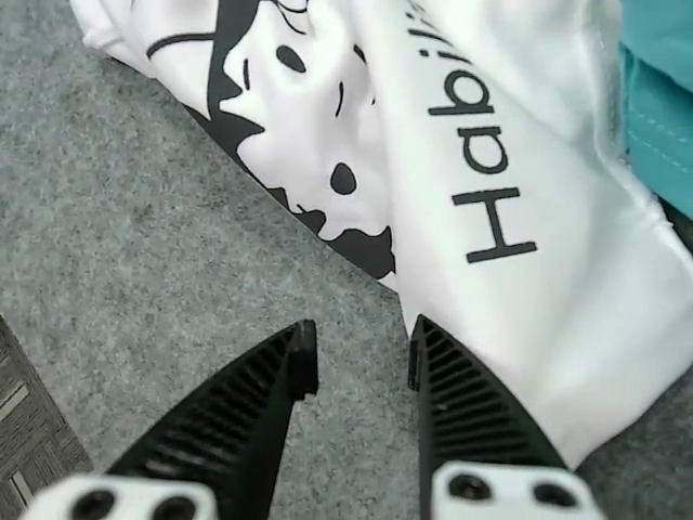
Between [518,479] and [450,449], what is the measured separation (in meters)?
0.013

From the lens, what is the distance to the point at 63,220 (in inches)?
8.79

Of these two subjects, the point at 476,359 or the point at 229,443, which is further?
the point at 476,359

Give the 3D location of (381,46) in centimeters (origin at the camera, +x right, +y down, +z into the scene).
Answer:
(1.2, -5.1, 12.2)

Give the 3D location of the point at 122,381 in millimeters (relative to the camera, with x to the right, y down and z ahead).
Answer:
(-88, 53, 207)

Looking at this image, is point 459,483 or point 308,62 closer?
point 459,483

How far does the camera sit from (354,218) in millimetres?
150

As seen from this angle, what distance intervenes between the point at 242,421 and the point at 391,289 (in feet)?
0.299

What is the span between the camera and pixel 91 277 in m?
0.216

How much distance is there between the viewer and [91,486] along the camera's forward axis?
0.073 meters

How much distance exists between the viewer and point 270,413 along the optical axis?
10.2cm

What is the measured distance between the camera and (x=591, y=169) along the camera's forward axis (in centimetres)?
12.9

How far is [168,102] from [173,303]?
0.086 m

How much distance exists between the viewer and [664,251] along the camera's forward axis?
0.412 feet

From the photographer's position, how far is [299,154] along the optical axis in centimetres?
14.6

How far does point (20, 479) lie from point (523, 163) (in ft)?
5.734

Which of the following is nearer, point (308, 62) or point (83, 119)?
point (308, 62)

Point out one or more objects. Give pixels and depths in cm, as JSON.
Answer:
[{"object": "white shirt", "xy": [475, 142], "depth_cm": 11.6}]
